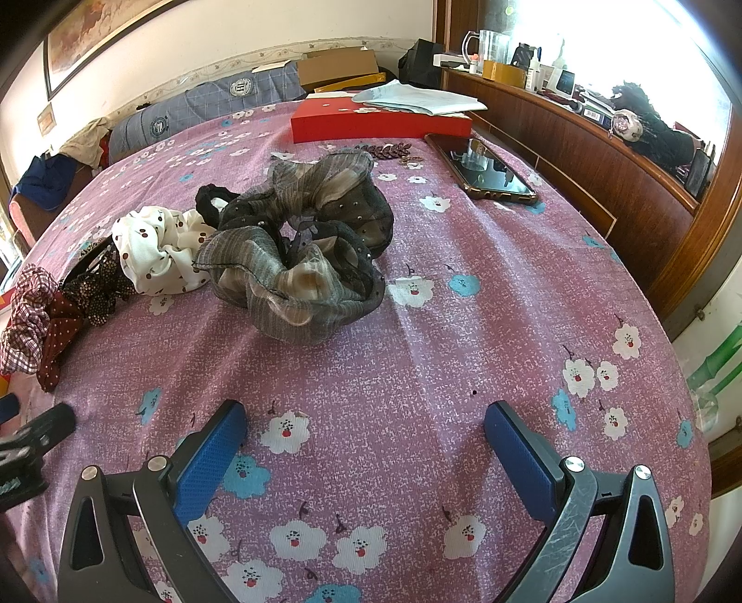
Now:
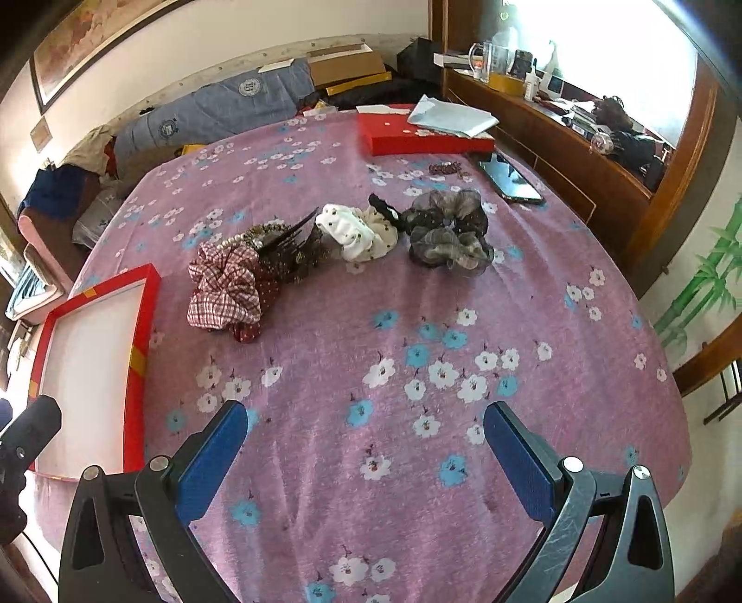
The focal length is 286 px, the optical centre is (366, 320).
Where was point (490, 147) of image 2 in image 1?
[465, 131]
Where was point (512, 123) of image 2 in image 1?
[510, 119]
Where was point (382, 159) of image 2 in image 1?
[303, 146]
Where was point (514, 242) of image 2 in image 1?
[467, 264]
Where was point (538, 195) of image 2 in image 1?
[529, 190]
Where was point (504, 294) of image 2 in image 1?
[400, 384]
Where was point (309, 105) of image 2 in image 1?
hidden
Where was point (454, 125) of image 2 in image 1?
[416, 103]
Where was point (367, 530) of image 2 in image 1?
out of view
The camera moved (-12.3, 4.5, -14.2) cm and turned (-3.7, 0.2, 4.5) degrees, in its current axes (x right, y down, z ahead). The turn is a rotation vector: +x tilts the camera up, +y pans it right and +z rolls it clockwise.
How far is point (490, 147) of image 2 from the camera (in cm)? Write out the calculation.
In image 1: (465, 131)
Lens distortion: too large to triangulate
Depth by eye ≈ 42.4 cm
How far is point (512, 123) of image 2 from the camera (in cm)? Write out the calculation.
In image 1: (510, 119)
Lens distortion: too large to triangulate
Depth by eye ≈ 55.1 cm
